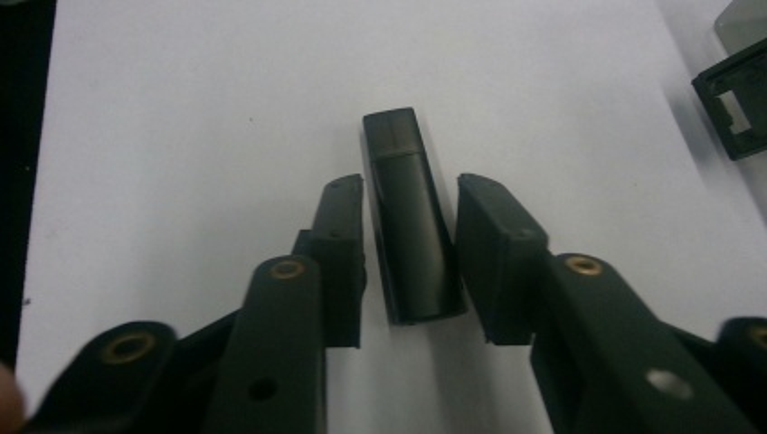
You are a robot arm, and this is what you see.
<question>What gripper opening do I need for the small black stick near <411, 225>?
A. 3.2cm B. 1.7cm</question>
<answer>B.</answer>
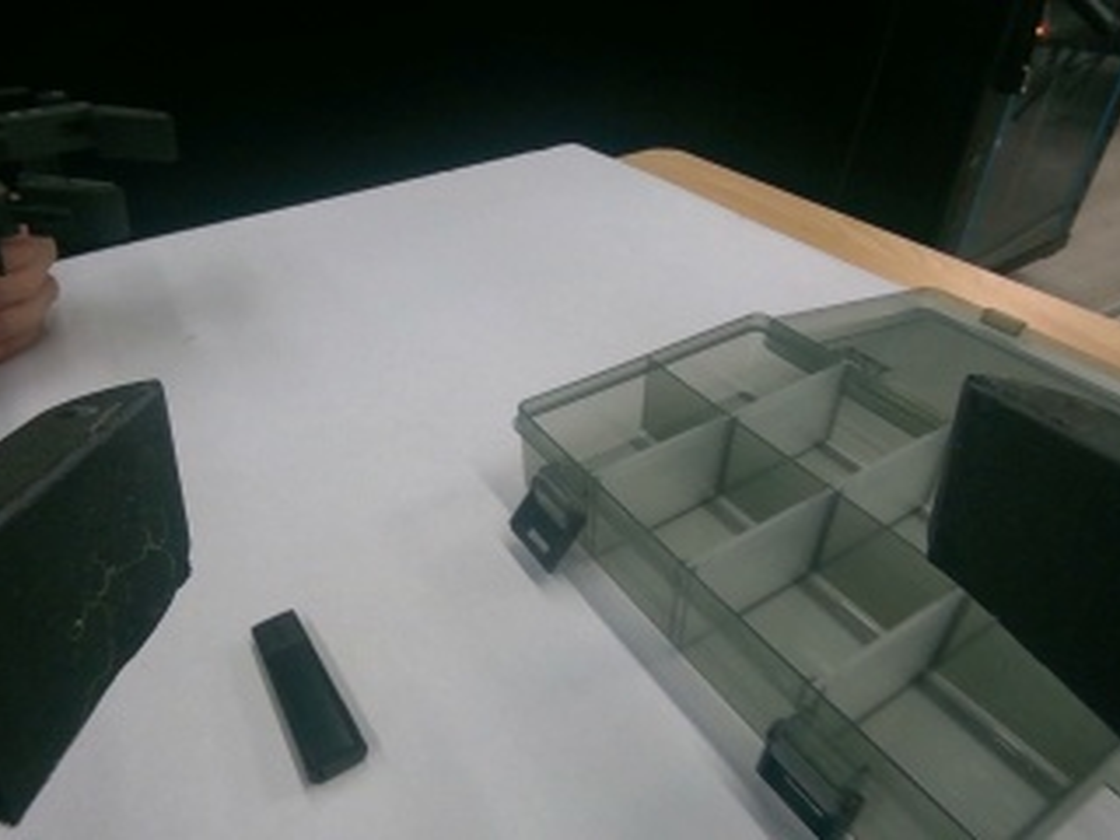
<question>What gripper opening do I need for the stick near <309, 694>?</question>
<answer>1.6cm</answer>
